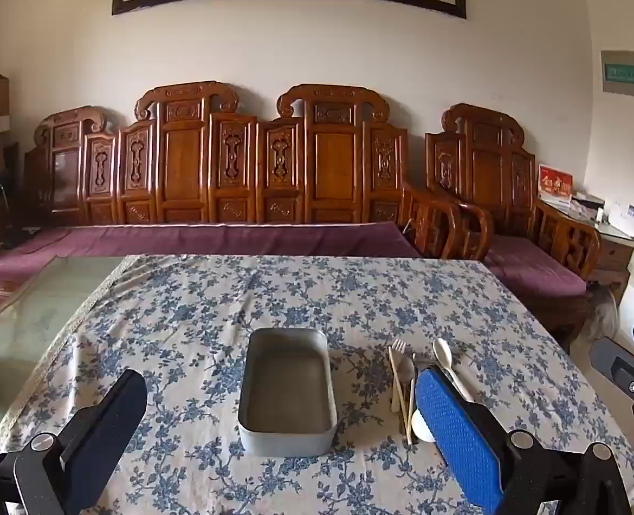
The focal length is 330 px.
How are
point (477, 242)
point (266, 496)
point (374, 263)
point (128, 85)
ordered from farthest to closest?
point (128, 85) → point (477, 242) → point (374, 263) → point (266, 496)

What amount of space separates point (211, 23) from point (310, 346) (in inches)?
61.54

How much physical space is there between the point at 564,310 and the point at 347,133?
4.047 ft

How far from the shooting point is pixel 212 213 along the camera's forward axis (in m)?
1.494

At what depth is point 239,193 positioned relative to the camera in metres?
1.486

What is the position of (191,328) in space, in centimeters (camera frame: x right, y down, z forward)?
(-23.9, 13.6, 59.3)

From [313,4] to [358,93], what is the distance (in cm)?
52.0

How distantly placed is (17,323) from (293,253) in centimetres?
92.2

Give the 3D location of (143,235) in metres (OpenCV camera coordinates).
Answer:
(-0.751, -0.103, 1.310)

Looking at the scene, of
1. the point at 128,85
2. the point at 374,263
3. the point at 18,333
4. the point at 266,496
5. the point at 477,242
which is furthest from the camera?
the point at 128,85

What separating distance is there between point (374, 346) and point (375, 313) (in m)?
0.111

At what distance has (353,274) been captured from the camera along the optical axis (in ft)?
2.770

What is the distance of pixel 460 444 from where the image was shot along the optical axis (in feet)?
0.264

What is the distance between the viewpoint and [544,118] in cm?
150.7

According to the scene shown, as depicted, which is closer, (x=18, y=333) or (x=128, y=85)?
(x=18, y=333)

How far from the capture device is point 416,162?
1574 mm

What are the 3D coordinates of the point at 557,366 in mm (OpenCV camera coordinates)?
(506, 211, 529)

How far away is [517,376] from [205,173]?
4.714 feet

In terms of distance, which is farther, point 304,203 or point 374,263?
point 304,203

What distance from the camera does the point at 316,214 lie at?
153.2cm

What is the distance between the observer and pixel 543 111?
1494 millimetres

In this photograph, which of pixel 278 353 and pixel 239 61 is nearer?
pixel 278 353

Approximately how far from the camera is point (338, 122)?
146.0cm
